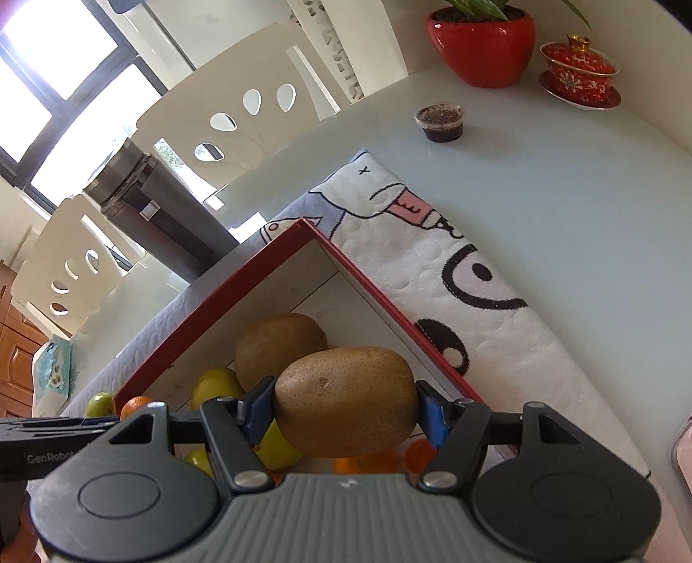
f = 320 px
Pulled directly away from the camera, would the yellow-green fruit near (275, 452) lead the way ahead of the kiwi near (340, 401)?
Yes

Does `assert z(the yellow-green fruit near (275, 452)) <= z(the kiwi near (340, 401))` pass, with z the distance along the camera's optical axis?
No

